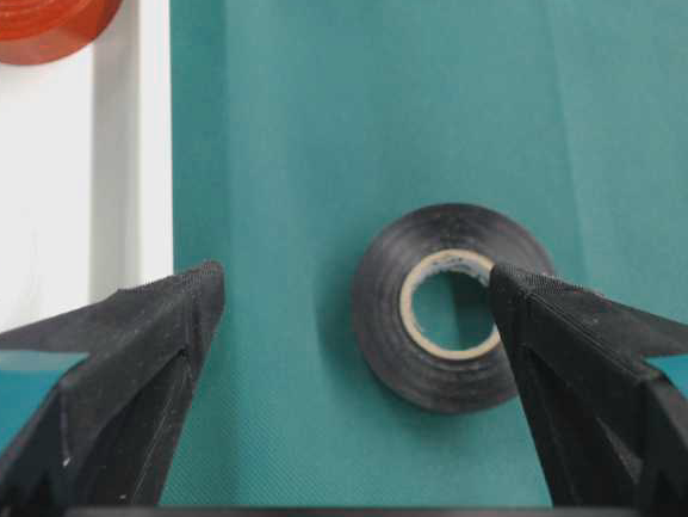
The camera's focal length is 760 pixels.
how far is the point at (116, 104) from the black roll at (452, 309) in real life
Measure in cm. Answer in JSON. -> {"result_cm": 15.2}
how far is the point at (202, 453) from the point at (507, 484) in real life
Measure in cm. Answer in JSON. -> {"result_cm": 10.3}
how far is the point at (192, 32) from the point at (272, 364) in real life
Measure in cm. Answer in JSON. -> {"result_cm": 13.8}
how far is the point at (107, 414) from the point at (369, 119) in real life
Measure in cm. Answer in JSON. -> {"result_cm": 20.6}
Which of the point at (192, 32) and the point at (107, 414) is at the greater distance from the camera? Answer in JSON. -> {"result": "point at (192, 32)"}
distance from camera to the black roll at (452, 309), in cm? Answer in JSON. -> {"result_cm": 27.2}
